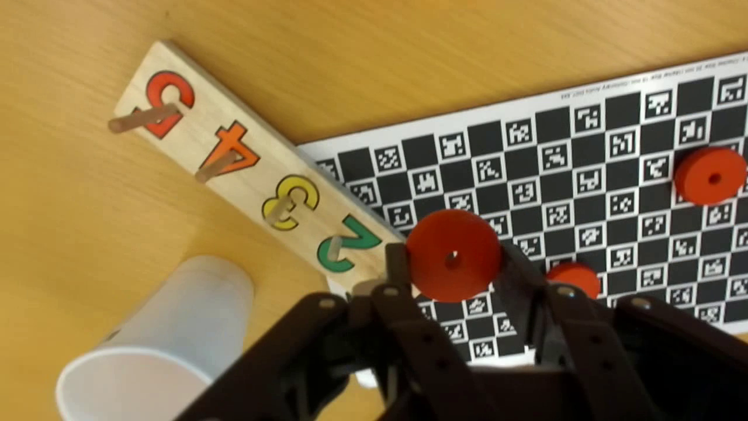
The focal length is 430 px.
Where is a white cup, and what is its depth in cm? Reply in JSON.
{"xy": [138, 378], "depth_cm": 26.1}
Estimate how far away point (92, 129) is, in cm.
26.4
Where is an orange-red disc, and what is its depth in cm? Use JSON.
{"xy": [572, 273], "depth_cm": 28.3}
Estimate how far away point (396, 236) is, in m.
0.270
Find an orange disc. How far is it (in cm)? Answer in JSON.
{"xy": [710, 173], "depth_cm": 25.5}
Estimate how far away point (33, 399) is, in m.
0.372
